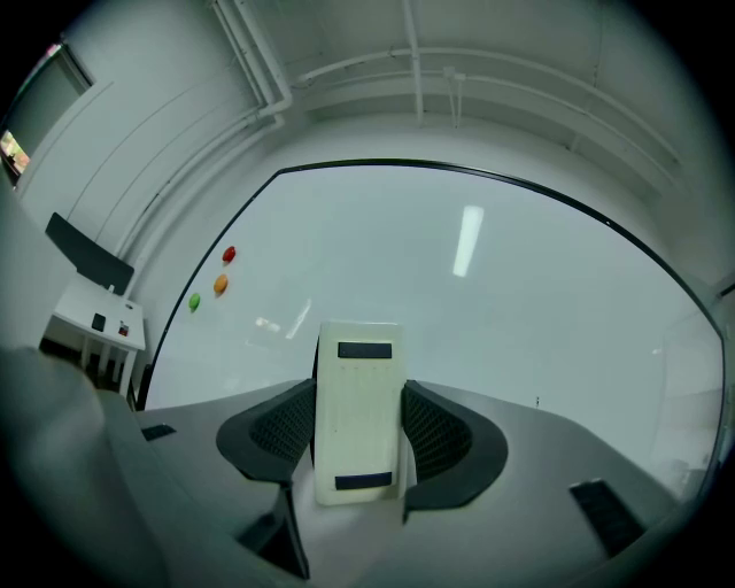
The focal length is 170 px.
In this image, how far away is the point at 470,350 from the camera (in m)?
0.109

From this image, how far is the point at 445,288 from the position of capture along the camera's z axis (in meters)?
0.133

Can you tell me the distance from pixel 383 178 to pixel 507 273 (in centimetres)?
20.0

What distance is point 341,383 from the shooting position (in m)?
0.086

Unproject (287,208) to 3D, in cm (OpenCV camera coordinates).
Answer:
(-12.9, -14.2, 25.4)

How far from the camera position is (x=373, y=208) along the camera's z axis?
195 mm

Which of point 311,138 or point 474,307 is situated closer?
point 474,307

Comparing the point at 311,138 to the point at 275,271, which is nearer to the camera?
the point at 275,271

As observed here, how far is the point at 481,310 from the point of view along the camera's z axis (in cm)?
11.8

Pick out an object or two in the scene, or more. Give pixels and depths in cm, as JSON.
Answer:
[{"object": "cream rectangular plastic eraser", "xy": [358, 415], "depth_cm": 8.4}]

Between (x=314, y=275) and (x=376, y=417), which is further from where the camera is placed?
(x=314, y=275)

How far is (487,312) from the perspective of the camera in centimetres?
11.6

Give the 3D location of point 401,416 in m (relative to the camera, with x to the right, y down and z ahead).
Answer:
(0.020, 0.069, 0.086)

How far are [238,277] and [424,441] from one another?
0.277 m

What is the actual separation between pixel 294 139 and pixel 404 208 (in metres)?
2.123

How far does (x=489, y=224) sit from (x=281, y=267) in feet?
0.765

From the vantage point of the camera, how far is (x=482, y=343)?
10.9 cm

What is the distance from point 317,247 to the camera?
192mm
